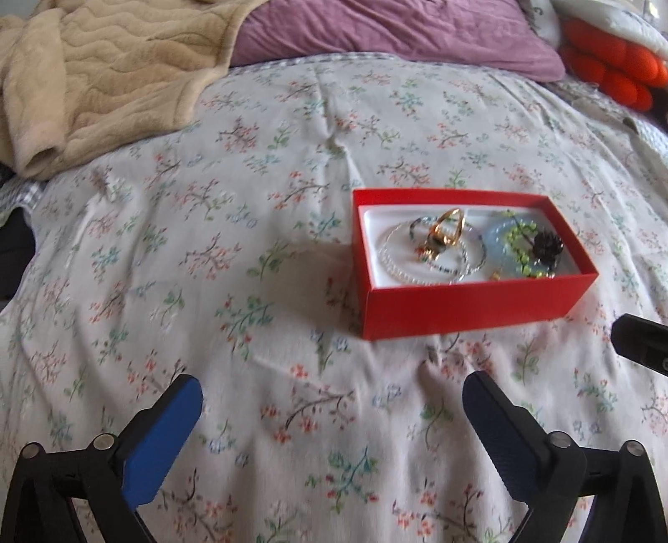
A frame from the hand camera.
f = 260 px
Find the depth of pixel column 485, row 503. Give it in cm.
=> ~13.5 cm
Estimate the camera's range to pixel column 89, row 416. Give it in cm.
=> ~17.7 cm
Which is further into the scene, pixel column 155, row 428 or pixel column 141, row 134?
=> pixel column 141, row 134
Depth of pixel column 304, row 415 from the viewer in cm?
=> ~17.7 cm
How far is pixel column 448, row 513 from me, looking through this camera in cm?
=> ~13.7 cm
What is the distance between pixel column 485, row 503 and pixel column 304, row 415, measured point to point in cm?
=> ~13.1 cm
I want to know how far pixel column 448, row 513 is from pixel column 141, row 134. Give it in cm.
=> ~55.2 cm
